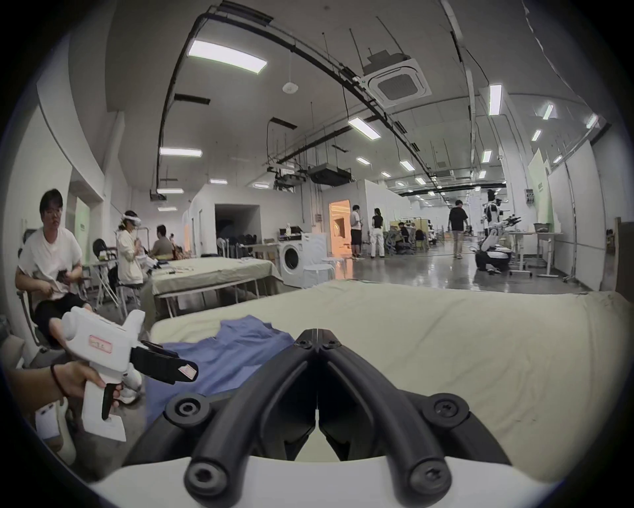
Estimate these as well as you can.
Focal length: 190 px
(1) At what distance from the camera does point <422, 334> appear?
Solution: Point <422, 334> sits 44.9 centimetres from the camera.
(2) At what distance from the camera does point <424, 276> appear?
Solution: Point <424, 276> sits 305.8 centimetres from the camera.
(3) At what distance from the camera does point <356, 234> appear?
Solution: Point <356, 234> sits 642.3 centimetres from the camera.
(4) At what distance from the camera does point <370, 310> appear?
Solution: Point <370, 310> sits 68.9 centimetres from the camera.
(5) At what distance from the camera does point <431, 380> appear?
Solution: Point <431, 380> sits 26.6 centimetres from the camera.
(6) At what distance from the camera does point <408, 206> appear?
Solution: Point <408, 206> sits 780.8 centimetres from the camera.
